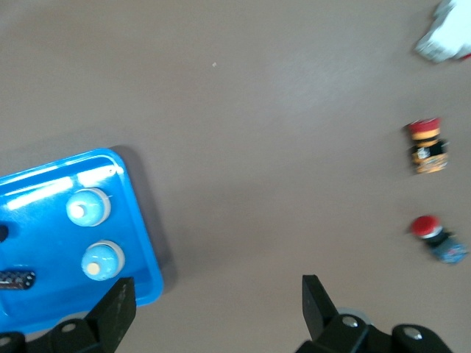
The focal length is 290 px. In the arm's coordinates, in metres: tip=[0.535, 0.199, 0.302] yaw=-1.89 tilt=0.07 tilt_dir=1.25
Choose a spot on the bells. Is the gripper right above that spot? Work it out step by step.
Bells: pixel (88, 205)
Spot straight below the gripper: (242, 192)
Gap right in the image: about -0.238 m
Gap up in the image: about -0.012 m
Image right, in the arm's axes = (cos(yaw), sin(yaw)) = (cos(-1.89), sin(-1.89)) = (-0.314, -0.949)
Image up, in the arm's axes = (-sin(yaw), cos(yaw)) = (0.949, -0.314)
Move = gap right * image right + gap up * image up = -0.238 * (-0.314, -0.949) + (-0.012) * (0.949, -0.314) = (0.063, 0.230) m
New position = tip + move = (0.535, 0.199) + (0.063, 0.230) = (0.598, 0.429) m
Distance to move = sqrt(0.063^2 + 0.230^2) = 0.238 m
Lined up (within 0.02 m)? 0.238 >= 0.02, so no
